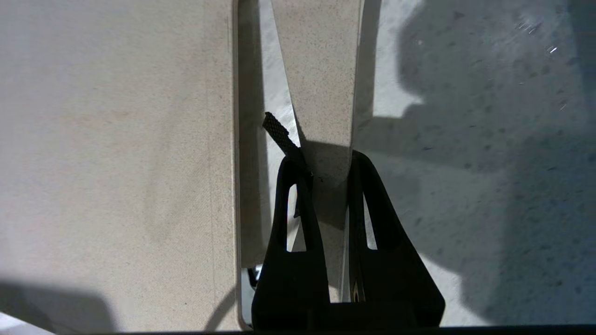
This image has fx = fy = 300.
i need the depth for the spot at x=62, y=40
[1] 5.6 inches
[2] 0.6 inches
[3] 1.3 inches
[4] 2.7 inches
1
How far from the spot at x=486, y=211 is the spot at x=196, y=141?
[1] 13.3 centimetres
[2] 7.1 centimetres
1
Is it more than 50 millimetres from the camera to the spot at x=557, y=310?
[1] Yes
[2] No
1
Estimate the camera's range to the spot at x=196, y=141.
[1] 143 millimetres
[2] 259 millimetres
1
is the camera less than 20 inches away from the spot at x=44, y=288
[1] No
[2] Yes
2
